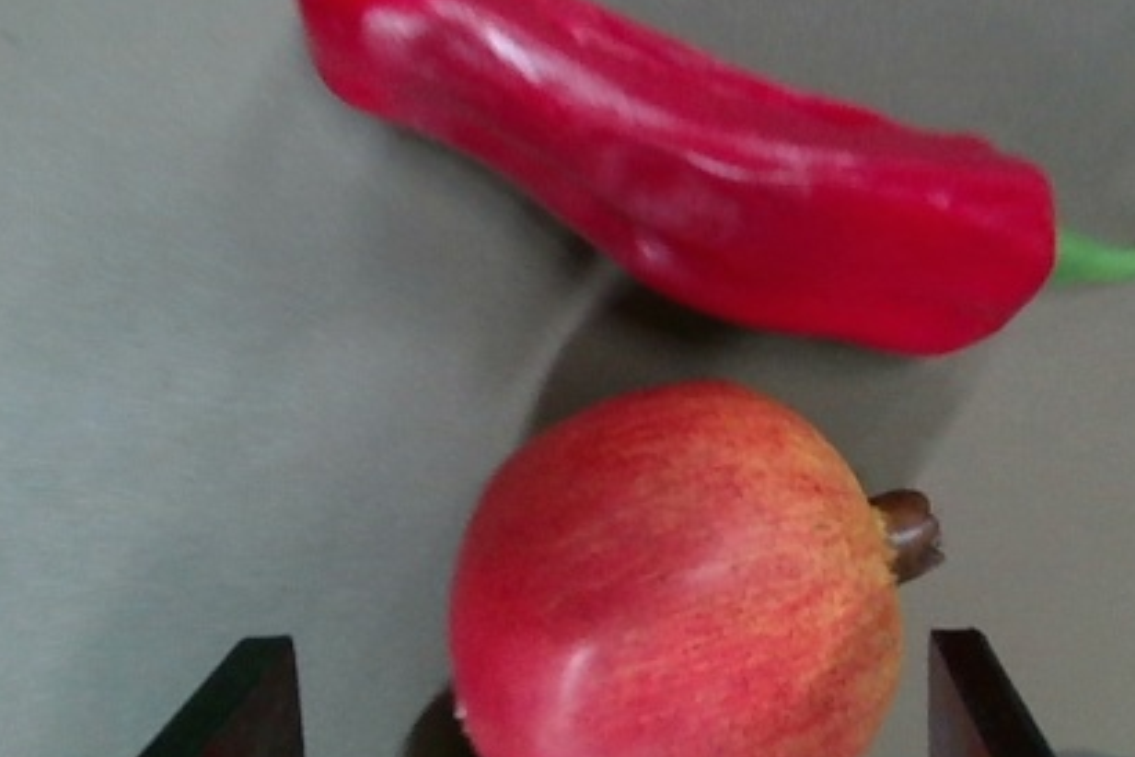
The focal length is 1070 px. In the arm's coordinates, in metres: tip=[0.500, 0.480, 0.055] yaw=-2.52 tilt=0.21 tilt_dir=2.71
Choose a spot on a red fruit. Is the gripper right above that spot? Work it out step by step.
Red fruit: at (672, 614)
Where the gripper would land: (615, 653)
Error right in the picture ~ 0.008 m
Error up in the picture ~ 0.010 m
Picture right, in the arm's axes = (cos(yaw), sin(yaw)) = (cos(-2.52), sin(-2.52)) = (-0.813, -0.582)
Picture up, in the arm's axes = (-sin(yaw), cos(yaw)) = (0.582, -0.813)
Move = error right * picture right + error up * picture up = 0.008 * (-0.813, -0.582) + 0.010 * (0.582, -0.813) = (-0.001, -0.013) m
Target = tip + move = (0.500, 0.480) + (-0.001, -0.013) = (0.499, 0.467) m
Length of the move = sqrt((-0.001)**2 + (-0.013)**2) = 0.013 m
Lined up (within 0.02 m)? 0.013 < 0.02, so yes
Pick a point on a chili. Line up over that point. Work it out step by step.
Chili: at (672, 169)
Where the gripper would land: (615, 653)
Error right in the picture ~ 0.012 m
Error up in the picture ~ 0.071 m
Picture right, in the arm's axes = (cos(yaw), sin(yaw)) = (cos(-2.52), sin(-2.52)) = (-0.813, -0.582)
Picture up, in the arm's axes = (-sin(yaw), cos(yaw)) = (0.582, -0.813)
Move = error right * picture right + error up * picture up = 0.012 * (-0.813, -0.582) + 0.071 * (0.582, -0.813) = (0.032, -0.065) m
Target = tip + move = (0.500, 0.480) + (0.032, -0.065) = (0.532, 0.415) m
Length of the move = sqrt(0.032**2 + (-0.065)**2) = 0.072 m
Lined up to begin with (within 0.02 m)? 0.072 >= 0.02, so no
